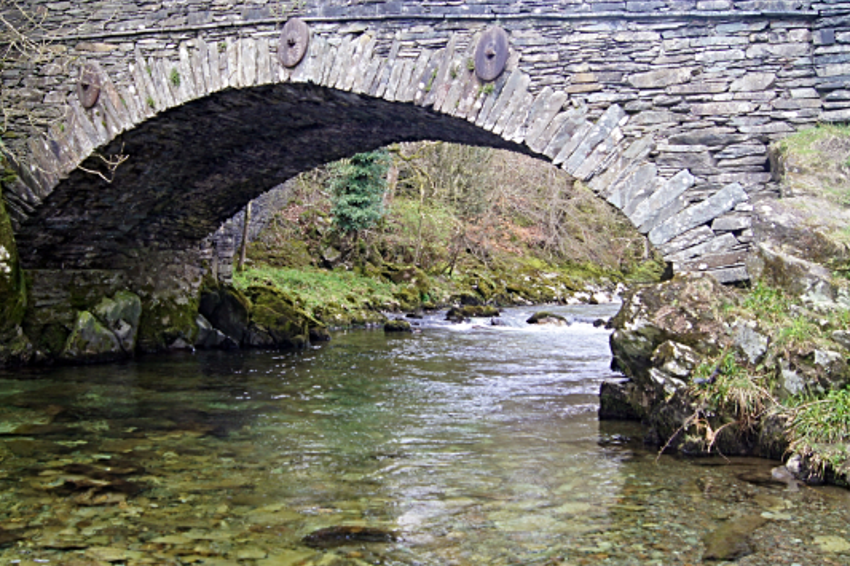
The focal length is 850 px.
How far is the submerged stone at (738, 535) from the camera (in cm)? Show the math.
Edges: (703, 558), (765, 520)
Real size ~ 35.8 cm
Size in the image = sqrt((765 - 703)**2 + (558 - 520)**2) = 73 px
Distance = focal length * real size / size in the image = 850 * 35.8 / 73 = 416.8 cm
